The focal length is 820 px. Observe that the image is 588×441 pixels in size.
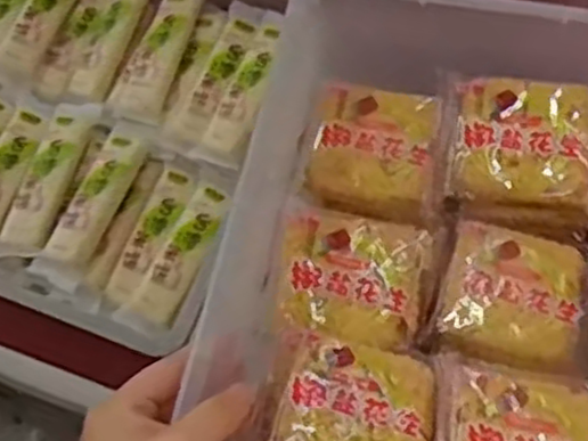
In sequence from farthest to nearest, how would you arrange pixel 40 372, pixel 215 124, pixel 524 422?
pixel 40 372 → pixel 215 124 → pixel 524 422

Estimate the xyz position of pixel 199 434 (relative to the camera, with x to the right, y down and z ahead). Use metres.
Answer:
(-0.038, 0.087, 0.332)

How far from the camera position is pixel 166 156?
604 mm

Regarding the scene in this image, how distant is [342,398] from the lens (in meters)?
0.393

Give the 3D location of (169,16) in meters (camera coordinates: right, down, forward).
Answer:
(-0.097, -0.158, 0.633)

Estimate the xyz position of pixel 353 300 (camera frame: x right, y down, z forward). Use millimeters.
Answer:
(32, 42, 435)

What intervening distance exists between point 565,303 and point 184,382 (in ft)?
0.683

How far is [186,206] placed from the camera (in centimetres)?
59.3

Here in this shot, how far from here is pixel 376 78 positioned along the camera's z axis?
50.6 centimetres

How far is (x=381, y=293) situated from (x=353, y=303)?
16mm

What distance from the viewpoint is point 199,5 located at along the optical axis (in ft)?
2.097

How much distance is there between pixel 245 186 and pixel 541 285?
0.553 ft

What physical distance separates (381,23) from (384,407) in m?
0.236

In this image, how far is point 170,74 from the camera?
0.619m

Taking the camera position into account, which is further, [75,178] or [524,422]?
[75,178]

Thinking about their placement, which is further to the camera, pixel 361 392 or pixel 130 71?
pixel 130 71

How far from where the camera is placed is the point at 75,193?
1.959 ft

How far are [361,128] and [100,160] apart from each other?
0.215m

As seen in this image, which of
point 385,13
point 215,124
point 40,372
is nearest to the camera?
point 385,13

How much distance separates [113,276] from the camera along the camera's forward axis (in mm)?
576

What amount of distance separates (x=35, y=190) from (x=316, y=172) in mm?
236

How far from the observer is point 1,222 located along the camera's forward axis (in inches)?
23.14

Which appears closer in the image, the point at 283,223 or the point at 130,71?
the point at 283,223
